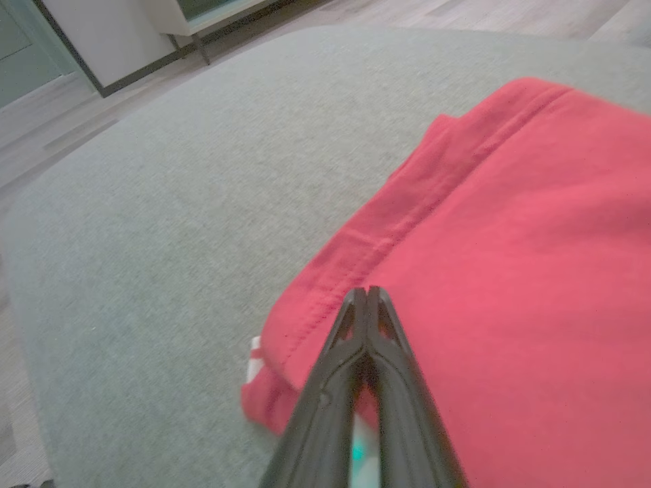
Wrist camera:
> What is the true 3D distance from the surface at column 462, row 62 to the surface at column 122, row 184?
11.5in.
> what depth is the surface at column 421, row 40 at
12.1in.
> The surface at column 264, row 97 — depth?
12.6in.
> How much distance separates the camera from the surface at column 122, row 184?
11.9in.
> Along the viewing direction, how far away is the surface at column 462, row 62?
10.0in.
